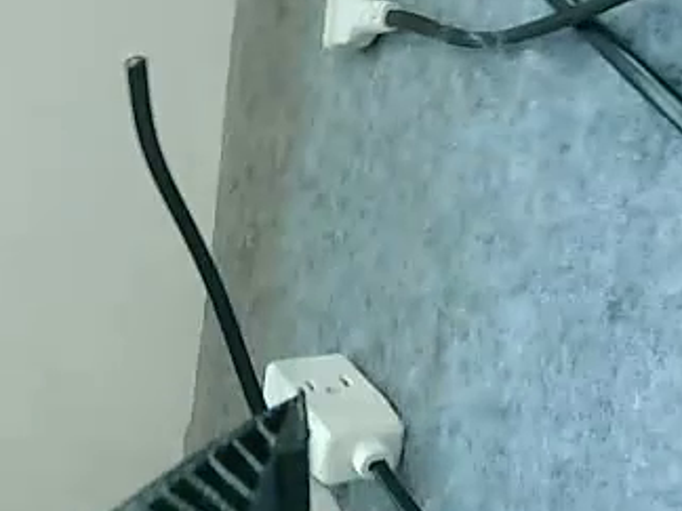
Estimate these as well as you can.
the surface at column 346, row 310 depth value (inches): 12.2
depth reading for the surface at column 213, row 190 (inches): 18.0
the surface at column 308, row 303 depth estimate (inches): 13.4
extra depth of the surface at column 238, row 249 over the surface at column 491, row 478 (inches): 6.9
the surface at column 596, row 146 to the surface at column 346, row 310 dist (inches): 5.0
the surface at column 596, row 146-to-surface at column 462, row 362 depth gap (inches): 1.8
the surface at column 238, row 249 → the surface at column 462, row 362 length (inches): 7.1
